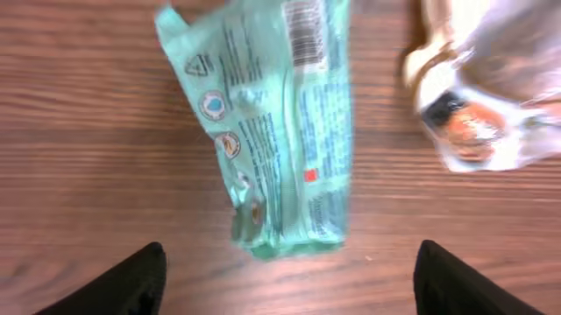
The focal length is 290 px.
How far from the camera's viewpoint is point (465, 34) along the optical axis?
0.393ft

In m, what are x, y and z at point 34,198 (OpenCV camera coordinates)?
(-0.145, 0.023, 0.166)

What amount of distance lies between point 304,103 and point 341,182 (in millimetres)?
41

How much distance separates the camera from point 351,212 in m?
0.172

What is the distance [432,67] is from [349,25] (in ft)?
0.138

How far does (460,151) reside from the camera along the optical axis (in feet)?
0.439

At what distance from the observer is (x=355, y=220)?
0.175 metres

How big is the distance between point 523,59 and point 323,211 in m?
0.104

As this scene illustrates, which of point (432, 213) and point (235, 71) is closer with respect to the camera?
point (235, 71)

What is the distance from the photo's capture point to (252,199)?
0.143m

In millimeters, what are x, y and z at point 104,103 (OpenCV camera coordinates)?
(-90, -28, 144)

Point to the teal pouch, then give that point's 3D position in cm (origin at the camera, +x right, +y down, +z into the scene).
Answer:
(289, 131), at (0.4, -1.2, 12.6)

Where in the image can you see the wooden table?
(96, 175)

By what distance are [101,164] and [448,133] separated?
0.181 m

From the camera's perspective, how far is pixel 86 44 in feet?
0.437

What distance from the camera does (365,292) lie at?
0.200 metres

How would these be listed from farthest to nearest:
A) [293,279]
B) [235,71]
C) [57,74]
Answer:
[293,279] → [57,74] → [235,71]

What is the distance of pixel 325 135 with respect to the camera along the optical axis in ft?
0.418

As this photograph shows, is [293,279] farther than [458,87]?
Yes
